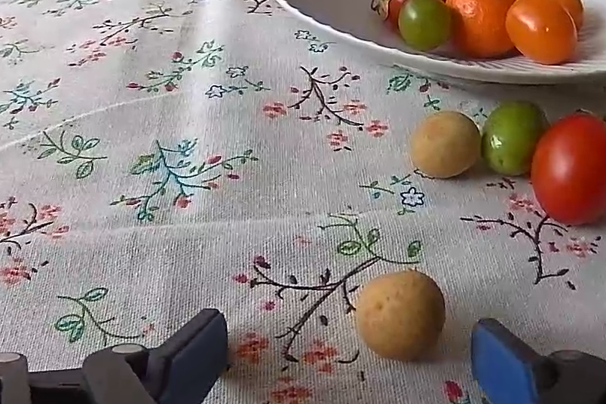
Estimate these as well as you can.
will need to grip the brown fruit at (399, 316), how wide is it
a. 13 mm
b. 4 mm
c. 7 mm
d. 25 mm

d.

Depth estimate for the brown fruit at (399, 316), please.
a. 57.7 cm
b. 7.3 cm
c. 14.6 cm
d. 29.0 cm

c.

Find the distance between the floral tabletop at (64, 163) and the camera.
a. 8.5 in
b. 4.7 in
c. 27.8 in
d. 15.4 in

a.

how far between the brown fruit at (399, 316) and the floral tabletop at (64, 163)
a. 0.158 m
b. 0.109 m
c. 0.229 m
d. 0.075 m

a.

